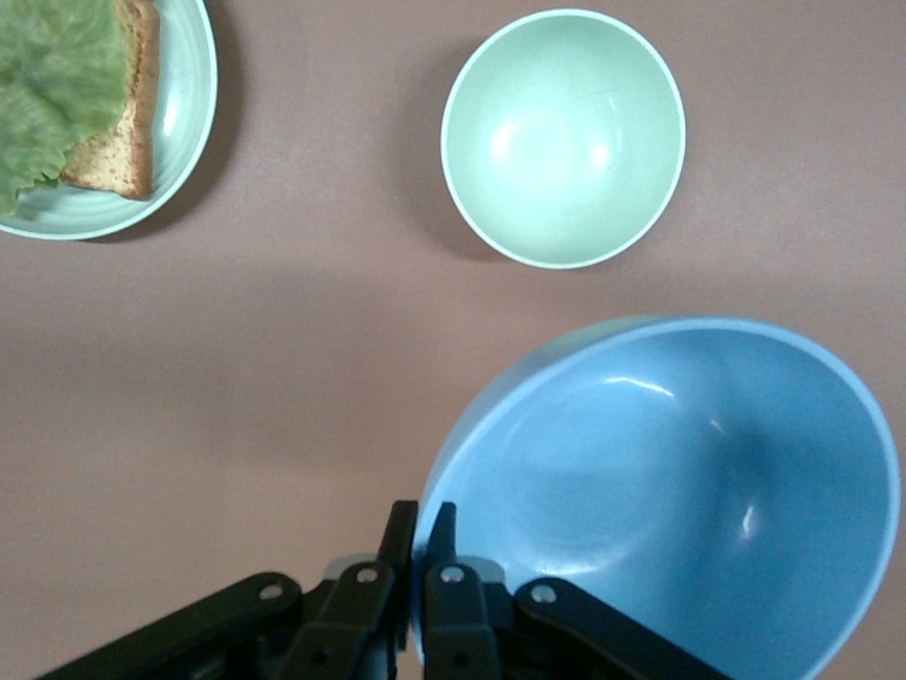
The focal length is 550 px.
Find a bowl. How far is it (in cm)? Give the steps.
Location: (564, 123)
Opposite edges: (442, 139), (684, 139)
Apparent size = 684 - 442 = 242 px
Actual size: about 13.4 cm
Distance = focal length * actual size / apparent size = 550 * 13.4 / 242 = 30.5 cm
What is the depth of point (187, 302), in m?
0.361
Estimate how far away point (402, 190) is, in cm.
35.2
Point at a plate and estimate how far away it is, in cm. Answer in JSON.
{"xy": [61, 213], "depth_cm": 33.4}
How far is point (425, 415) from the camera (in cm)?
38.6
